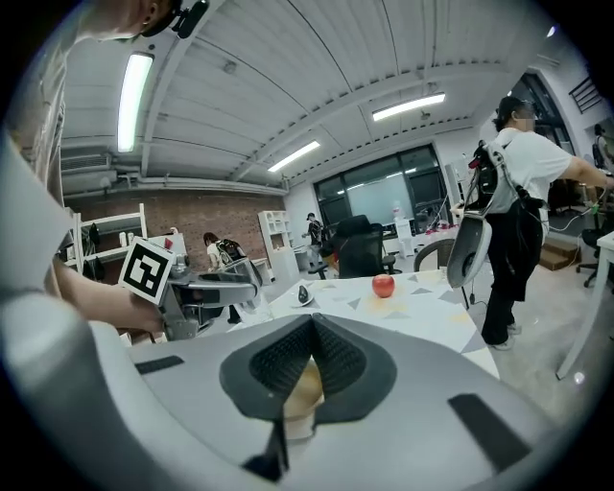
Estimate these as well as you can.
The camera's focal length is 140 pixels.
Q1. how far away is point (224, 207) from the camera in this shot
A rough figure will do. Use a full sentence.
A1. Point (224, 207) sits 10 feet from the camera.

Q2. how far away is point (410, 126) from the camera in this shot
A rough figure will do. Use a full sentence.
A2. Point (410, 126) sits 8 feet from the camera.

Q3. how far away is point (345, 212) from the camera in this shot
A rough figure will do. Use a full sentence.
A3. Point (345, 212) sits 14 feet from the camera.

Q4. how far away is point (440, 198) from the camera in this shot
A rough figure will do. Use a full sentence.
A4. Point (440, 198) sits 9 feet from the camera.

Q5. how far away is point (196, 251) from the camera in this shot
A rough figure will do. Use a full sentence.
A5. Point (196, 251) sits 8 feet from the camera.

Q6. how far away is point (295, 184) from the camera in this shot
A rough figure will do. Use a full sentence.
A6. Point (295, 184) sits 15 feet from the camera.

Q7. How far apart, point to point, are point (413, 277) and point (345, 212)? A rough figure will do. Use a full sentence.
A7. From point (413, 277) to point (345, 212) it is 13 feet.

